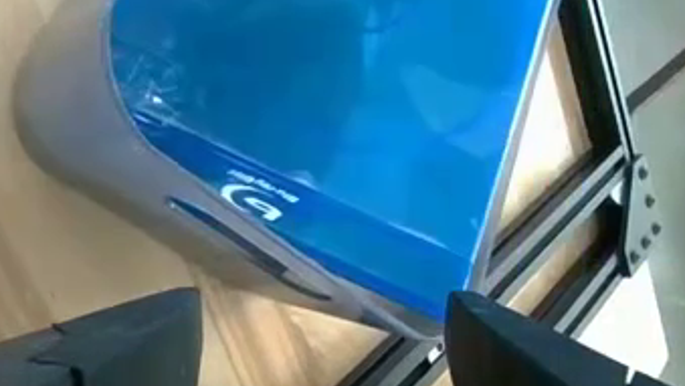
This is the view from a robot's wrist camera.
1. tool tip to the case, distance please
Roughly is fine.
about 4 inches
